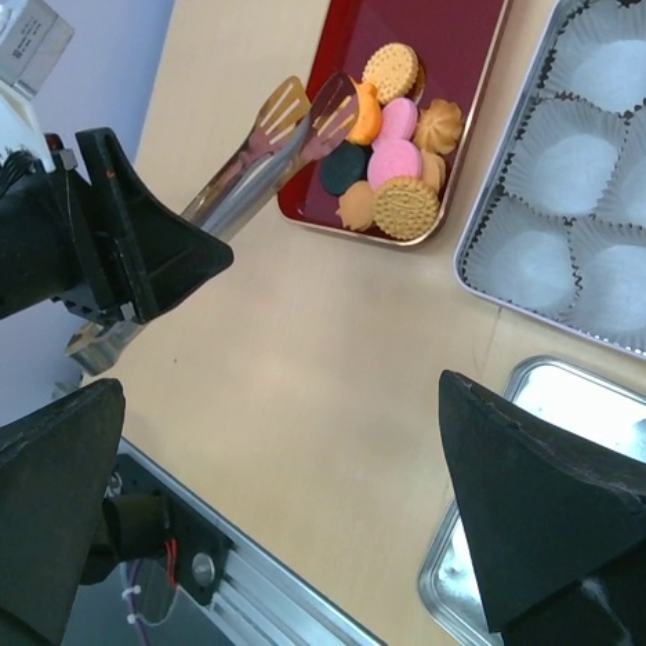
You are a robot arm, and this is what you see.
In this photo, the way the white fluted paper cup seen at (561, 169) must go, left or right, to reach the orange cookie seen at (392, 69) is left.
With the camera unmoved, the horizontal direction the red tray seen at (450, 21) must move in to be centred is left.
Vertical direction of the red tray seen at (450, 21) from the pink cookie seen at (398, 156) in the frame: up
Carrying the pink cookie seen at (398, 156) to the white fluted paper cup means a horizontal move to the right in the frame.
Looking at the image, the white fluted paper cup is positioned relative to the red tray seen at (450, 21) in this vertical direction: down.
